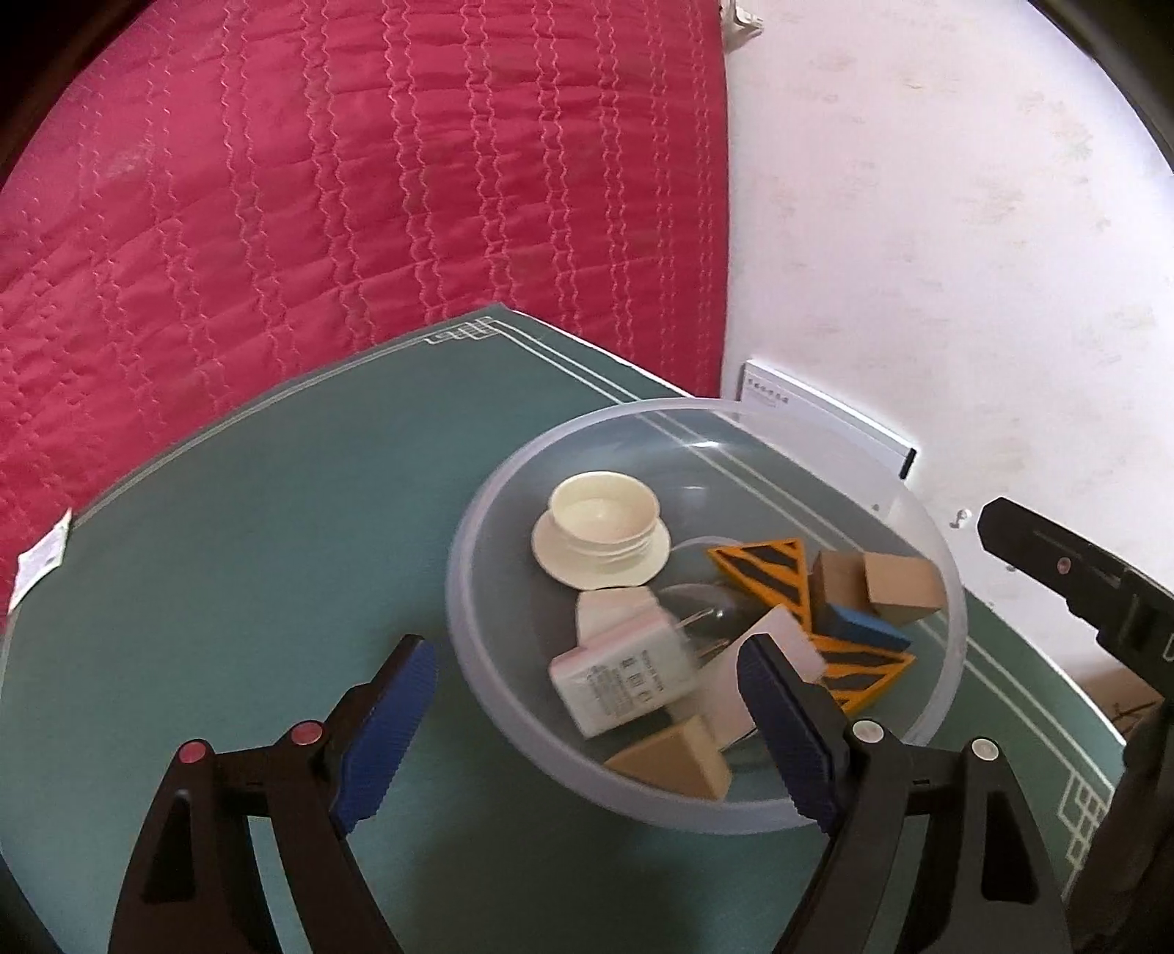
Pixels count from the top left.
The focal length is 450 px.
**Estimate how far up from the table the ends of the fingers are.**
I'd estimate 1.9 inches.

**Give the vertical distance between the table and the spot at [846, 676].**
Its height is 1.3 inches.

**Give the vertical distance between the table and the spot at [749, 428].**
It's 0.9 inches up.

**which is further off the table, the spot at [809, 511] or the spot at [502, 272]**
It's the spot at [502, 272].

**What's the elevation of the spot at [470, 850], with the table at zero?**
It's 0.0 inches up.

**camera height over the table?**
The camera is at 6.5 inches.

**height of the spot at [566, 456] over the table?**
It's 1.0 inches up.

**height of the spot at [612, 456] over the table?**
It's 0.6 inches up.

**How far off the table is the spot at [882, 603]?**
It's 1.0 inches up.

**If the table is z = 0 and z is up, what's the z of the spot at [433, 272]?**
It's 2.3 inches up.

